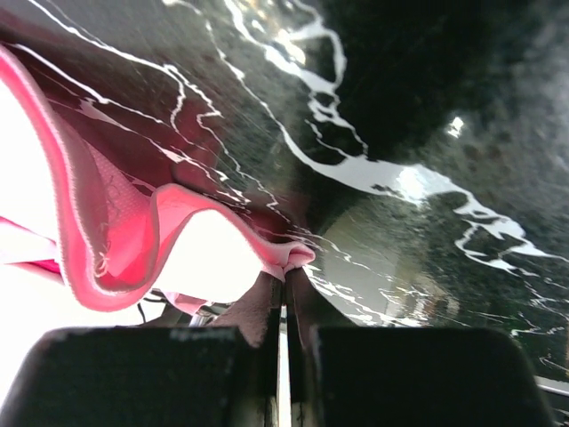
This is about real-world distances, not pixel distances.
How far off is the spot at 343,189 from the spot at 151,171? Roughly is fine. 6 centimetres
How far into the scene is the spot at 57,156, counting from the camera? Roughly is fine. 9 centimetres
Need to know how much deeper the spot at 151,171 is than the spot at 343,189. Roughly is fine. 3 centimetres
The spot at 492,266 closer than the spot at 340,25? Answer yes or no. no
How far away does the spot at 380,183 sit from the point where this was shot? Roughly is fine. 7 centimetres
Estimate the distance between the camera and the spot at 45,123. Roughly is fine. 8 centimetres
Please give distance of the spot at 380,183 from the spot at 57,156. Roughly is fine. 8 centimetres
